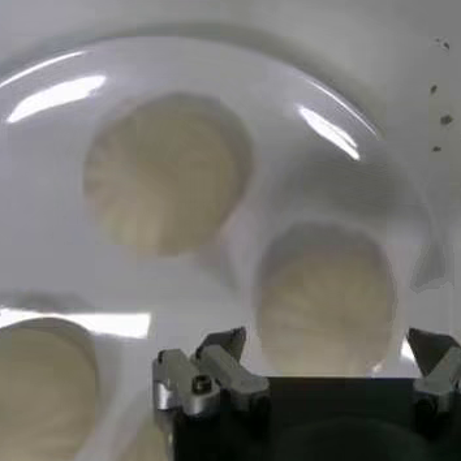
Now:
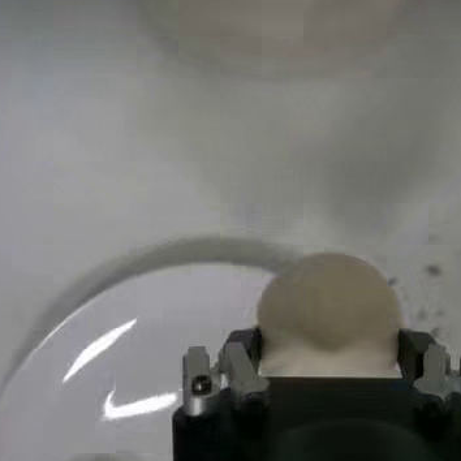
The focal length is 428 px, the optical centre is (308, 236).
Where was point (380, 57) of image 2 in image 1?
out of view
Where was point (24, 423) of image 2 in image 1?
out of view
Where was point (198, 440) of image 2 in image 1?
on the gripper
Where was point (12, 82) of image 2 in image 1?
out of view
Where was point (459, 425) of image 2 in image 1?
on the gripper
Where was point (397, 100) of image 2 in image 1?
out of view
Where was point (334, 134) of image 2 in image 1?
out of view
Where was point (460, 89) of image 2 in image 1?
out of view
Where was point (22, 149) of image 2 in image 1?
out of view
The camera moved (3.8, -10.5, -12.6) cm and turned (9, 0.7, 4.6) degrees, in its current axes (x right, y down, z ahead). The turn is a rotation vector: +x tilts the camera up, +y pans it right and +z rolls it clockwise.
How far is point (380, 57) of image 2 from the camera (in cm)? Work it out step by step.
In image 1: out of view, so can't triangulate
Depth ≈ 45.5 cm
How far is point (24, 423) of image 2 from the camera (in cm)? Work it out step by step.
In image 1: out of view, so can't triangulate
Depth ≈ 34.3 cm
